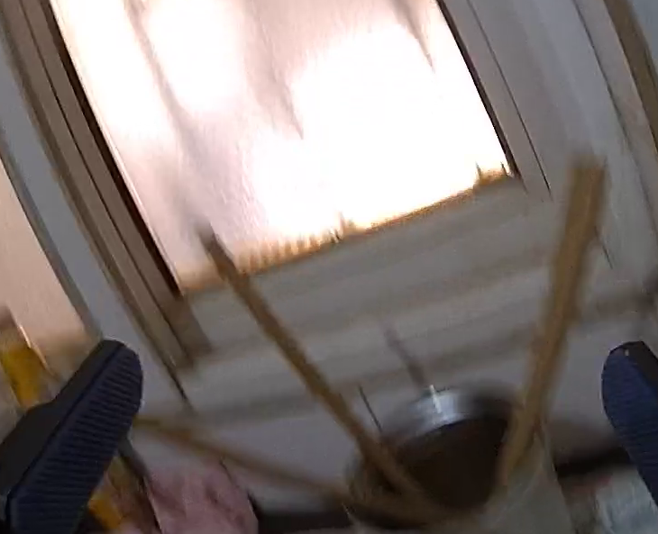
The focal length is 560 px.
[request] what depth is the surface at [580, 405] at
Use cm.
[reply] 31.1 cm
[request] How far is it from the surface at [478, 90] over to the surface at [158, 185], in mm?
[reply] 285 mm
